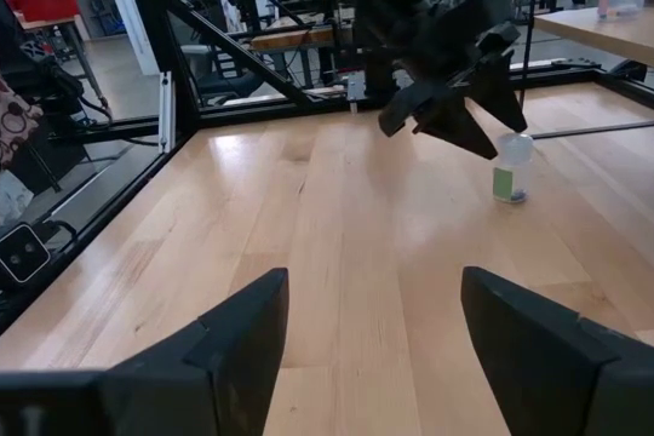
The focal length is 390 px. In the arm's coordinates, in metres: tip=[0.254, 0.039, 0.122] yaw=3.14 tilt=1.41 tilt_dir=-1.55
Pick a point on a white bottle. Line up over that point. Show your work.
White bottle: at (515, 144)
Where the gripper would land: below the picture
Error right in the picture ≈ 0.139 m
Error up in the picture ≈ 0.263 m
Picture right, in the arm's axes = (cos(yaw), sin(yaw)) = (cos(3.14), sin(3.14)) = (-1.000, 0.002)
Picture up, in the arm's axes = (-sin(yaw), cos(yaw)) = (-0.002, -1.000)
Move = error right · picture right + error up · picture up = 0.139 · (-1.000, 0.002) + 0.263 · (-0.002, -1.000) = (-0.140, -0.263) m
New position = tip + move = (0.254, 0.039) + (-0.140, -0.263) = (0.114, -0.224) m
Distance to move = √((-0.140)² + (-0.263)²) = 0.298 m
Lined up to begin with (within 0.02 m)? 0.298 ≥ 0.02, so no
